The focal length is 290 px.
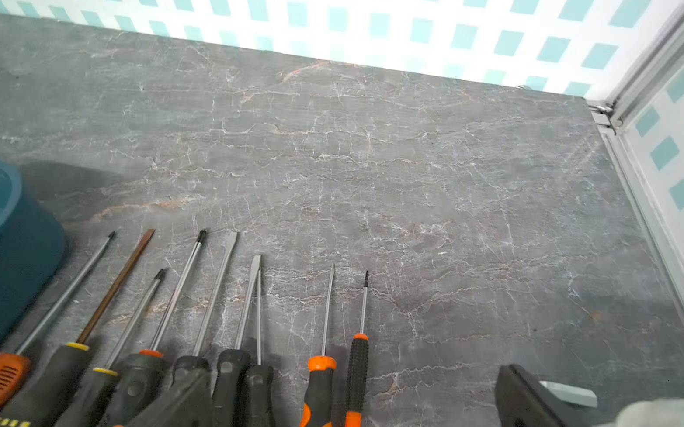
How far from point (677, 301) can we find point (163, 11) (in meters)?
0.72

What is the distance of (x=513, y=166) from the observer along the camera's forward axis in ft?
1.08

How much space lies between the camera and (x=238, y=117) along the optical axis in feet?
1.22

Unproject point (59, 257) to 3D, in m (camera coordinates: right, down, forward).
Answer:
(-0.235, 0.035, 0.251)

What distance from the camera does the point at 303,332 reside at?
223 millimetres

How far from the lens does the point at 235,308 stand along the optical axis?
0.23 meters

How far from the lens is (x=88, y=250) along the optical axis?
263 millimetres

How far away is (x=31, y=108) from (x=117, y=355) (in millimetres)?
349

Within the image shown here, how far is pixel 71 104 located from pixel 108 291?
278 mm

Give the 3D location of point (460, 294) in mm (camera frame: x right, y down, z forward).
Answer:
(99, 63, 240)

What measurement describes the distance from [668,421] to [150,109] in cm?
50.4

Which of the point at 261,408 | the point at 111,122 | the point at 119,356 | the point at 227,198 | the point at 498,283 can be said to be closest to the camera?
the point at 261,408

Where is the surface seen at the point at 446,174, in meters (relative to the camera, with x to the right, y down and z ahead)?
(0.115, -0.039, 0.319)

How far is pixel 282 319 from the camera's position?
22.8 centimetres

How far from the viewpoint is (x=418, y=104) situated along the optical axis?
1.292ft

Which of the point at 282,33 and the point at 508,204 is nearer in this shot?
the point at 508,204

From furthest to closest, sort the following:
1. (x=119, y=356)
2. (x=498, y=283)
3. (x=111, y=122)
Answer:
1. (x=111, y=122)
2. (x=498, y=283)
3. (x=119, y=356)

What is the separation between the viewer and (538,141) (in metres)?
0.36

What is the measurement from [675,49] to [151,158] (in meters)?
0.63

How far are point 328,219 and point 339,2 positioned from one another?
1.003 ft

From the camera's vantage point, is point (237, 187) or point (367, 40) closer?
point (237, 187)

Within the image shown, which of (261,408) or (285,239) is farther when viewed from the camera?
(285,239)

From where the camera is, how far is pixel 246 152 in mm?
334
